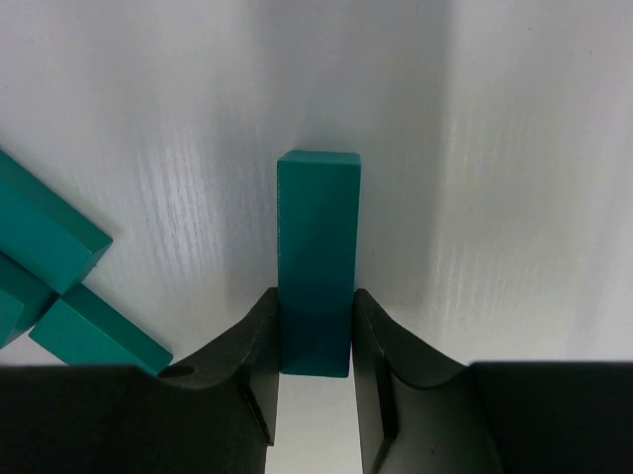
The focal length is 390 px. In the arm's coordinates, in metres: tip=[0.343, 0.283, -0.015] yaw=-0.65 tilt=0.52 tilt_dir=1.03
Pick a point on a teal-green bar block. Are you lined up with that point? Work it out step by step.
Teal-green bar block: pixel (317, 183)
Spot straight below the gripper: (316, 298)
Gap right in the picture ~ 0.001 m
Gap up in the picture ~ 0.048 m
Picture right, in the arm's axes = (cos(yaw), sin(yaw)) = (cos(-0.65), sin(-0.65)) = (0.796, -0.605)
Picture up, in the arm's axes = (-sin(yaw), cos(yaw)) = (0.605, 0.796)
Move = gap right * picture right + gap up * picture up = 0.001 * (0.796, -0.605) + 0.048 * (0.605, 0.796) = (0.030, 0.038) m
Goal = tip + move = (0.343, 0.283) + (0.030, 0.038) = (0.373, 0.321) m
Distance to move = sqrt(0.030**2 + 0.038**2) = 0.048 m
Lined up (within 0.02 m)? 0.048 >= 0.02, so no
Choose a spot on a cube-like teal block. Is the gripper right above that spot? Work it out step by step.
Cube-like teal block: pixel (80, 330)
Spot straight below the gripper: (316, 298)
Gap right in the picture ~ -0.092 m
Gap up in the picture ~ -0.013 m
Picture right, in the arm's axes = (cos(yaw), sin(yaw)) = (cos(-0.65), sin(-0.65)) = (0.796, -0.605)
Picture up, in the arm's axes = (-sin(yaw), cos(yaw)) = (0.605, 0.796)
Move = gap right * picture right + gap up * picture up = -0.092 * (0.796, -0.605) + (-0.013) * (0.605, 0.796) = (-0.081, 0.045) m
Goal = tip + move = (0.343, 0.283) + (-0.081, 0.045) = (0.262, 0.328) m
Distance to move = sqrt((-0.081)**2 + 0.045**2) = 0.093 m
Lined up (within 0.02 m)? 0.093 >= 0.02, so no
